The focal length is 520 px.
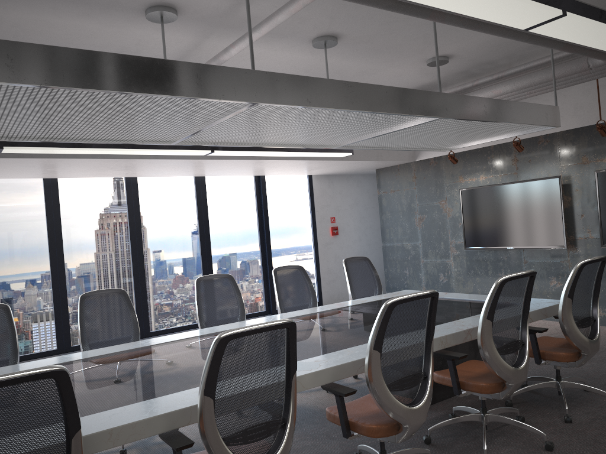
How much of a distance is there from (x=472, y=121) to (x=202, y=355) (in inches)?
112

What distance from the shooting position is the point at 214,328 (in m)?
4.50

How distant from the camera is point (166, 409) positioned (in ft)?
8.09

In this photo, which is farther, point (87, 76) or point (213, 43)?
point (213, 43)

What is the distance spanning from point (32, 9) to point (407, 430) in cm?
391

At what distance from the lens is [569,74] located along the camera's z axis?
197 inches

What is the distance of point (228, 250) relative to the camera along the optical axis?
29.7 ft

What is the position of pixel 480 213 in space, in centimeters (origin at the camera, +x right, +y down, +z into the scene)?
(265, -20, 786)

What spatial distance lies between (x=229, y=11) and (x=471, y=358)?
142 inches

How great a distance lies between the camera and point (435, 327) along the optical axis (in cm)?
381

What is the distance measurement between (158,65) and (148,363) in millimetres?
1900

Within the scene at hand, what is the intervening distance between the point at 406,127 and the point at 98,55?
8.24 ft

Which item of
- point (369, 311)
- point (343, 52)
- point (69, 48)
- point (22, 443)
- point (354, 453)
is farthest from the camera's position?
point (343, 52)

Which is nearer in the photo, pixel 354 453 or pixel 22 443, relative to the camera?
pixel 22 443

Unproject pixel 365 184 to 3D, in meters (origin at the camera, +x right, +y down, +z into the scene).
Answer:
(1.29, -0.87, 10.82)

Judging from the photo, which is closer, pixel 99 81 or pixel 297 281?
pixel 99 81

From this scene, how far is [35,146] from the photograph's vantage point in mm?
4695

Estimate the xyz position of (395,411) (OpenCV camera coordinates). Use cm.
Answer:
(48, 97, 275)

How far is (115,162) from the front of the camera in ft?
21.1

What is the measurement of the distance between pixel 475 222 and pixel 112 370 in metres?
6.07

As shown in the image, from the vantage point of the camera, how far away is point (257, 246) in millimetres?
9396

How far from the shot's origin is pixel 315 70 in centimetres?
603

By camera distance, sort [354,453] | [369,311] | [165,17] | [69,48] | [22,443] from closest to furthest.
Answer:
[22,443] < [69,48] < [354,453] < [165,17] < [369,311]
